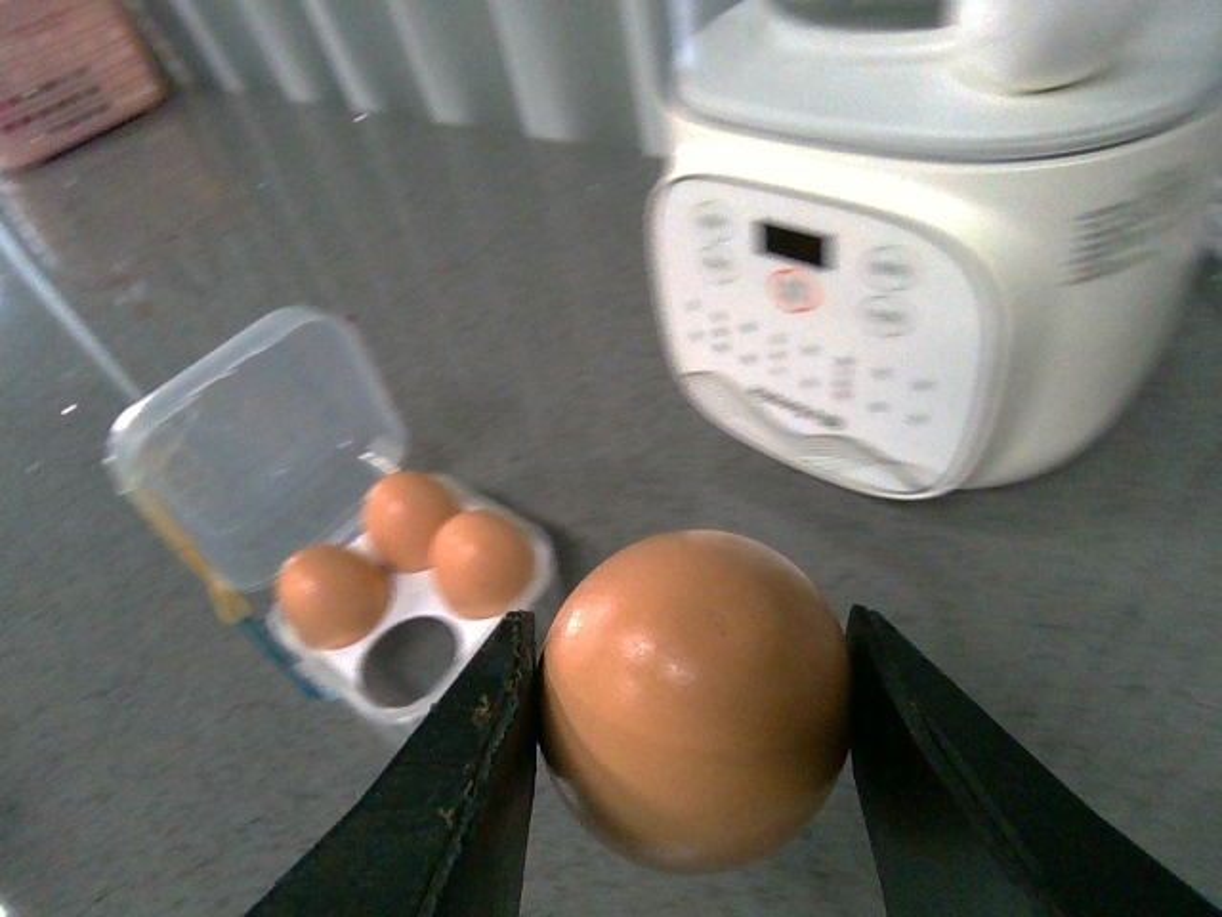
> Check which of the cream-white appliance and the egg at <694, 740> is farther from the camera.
The cream-white appliance
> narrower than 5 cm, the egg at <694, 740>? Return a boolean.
True
